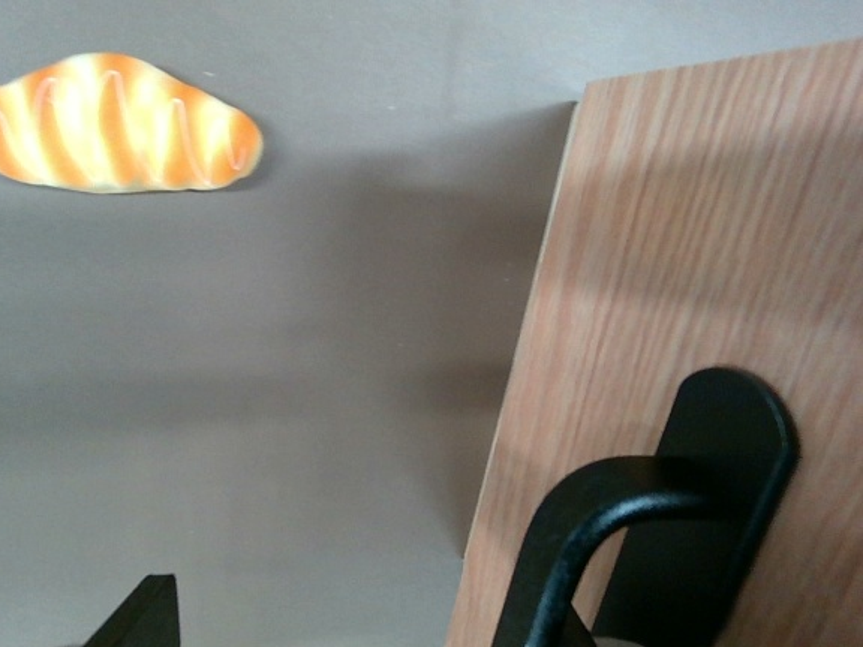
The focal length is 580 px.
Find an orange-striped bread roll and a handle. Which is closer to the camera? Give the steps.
Orange-striped bread roll: at (108, 123), depth ≈ 26.6 cm
Handle: at (564, 524), depth ≈ 13.2 cm
Depths: 13.2 < 26.6
Closer to the camera: handle
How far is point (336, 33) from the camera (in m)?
0.301
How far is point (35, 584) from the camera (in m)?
0.388
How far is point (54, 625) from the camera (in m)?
0.403
